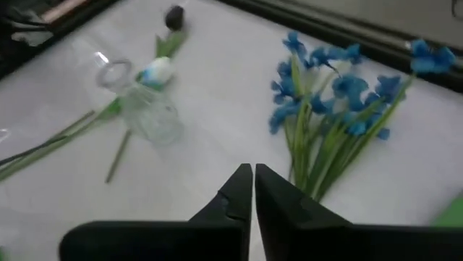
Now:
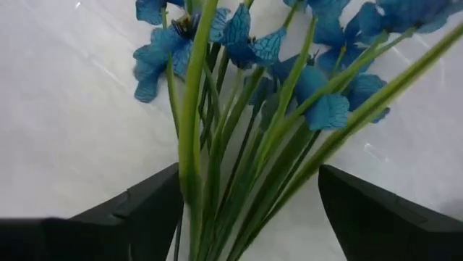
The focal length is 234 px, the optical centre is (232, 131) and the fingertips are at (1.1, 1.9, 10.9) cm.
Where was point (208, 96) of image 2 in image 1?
[305, 122]
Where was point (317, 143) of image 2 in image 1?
[358, 141]
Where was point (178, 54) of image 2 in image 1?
[294, 108]
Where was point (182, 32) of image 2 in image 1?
[295, 99]
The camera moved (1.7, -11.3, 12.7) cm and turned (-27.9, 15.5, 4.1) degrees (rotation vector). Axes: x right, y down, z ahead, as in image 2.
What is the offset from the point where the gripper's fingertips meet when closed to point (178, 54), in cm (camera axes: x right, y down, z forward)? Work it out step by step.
In image 1: (294, 108)
Lens distortion: small
Without the rotation = (294, 108) rotated by (27.9, -15.5, -4.1) degrees = (227, -24)
Disparity in y = -24 - 54 = -78 px
Pixels from centre = -24 - 131 = -155 px
Depth = (focal length * move down - pixels from centre * move ahead) / disparity = (234 * (-11.3) - (-155) * 12.7) / (-78) = (-2644.2 - (-1968.5)) / (-78) = -675.7 / (-78) = 8.7 cm
Right of the camera = (x - centre x) * depth / focal length = (178 - 232) * 8.7 / 234 = -2.0 cm
Down from the camera = (y - centre y) * depth / focal length = (54 - 131) * 8.7 / 234 = -2.9 cm
From the fingertips = (right, down, depth) - fingertips = (-2.0, -2.9, 8.7) - (1.1, 1.9, 10.9) = (-3.1, -4.8, -2.2) cm
Between the fingers? no
